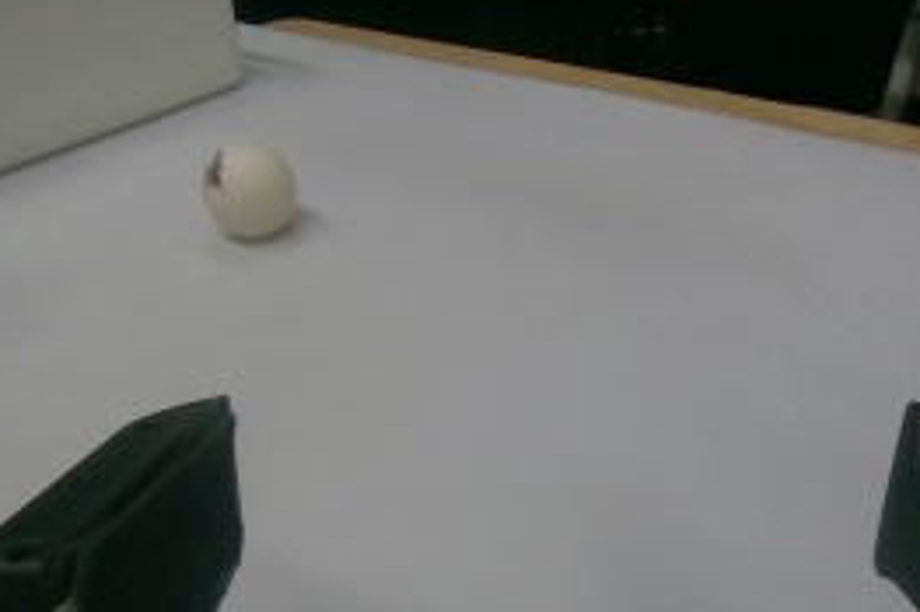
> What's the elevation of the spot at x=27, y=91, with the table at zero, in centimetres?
~3.7 cm
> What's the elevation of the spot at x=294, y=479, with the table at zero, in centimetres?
~0.0 cm
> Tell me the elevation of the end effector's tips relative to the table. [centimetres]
~8.3 cm
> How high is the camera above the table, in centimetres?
~16.1 cm
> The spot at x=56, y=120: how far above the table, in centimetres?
~1.8 cm
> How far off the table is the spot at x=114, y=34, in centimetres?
~5.2 cm
